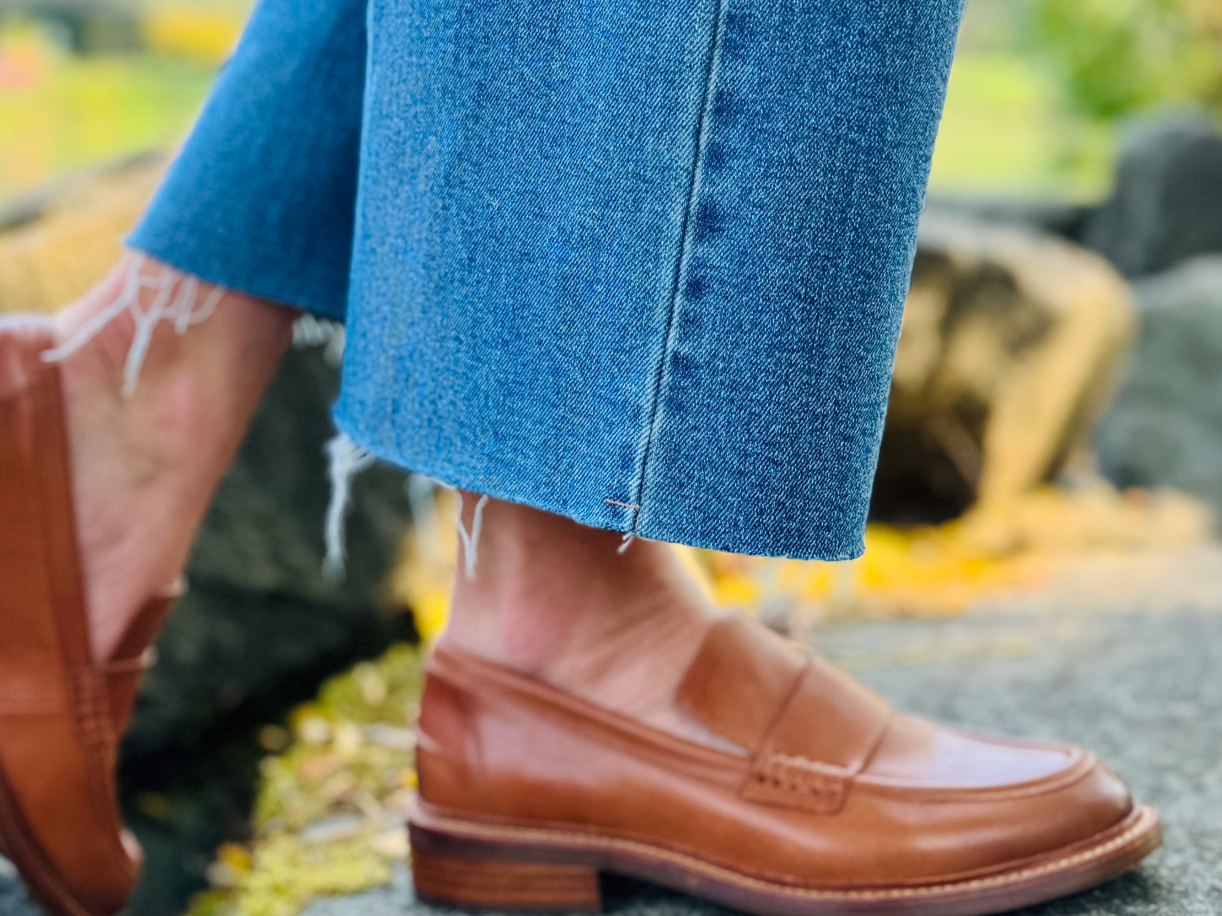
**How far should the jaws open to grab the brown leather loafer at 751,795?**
~98 mm

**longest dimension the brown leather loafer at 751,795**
~257 mm

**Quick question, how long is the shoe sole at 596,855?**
~254 mm

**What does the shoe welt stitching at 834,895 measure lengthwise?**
~262 mm

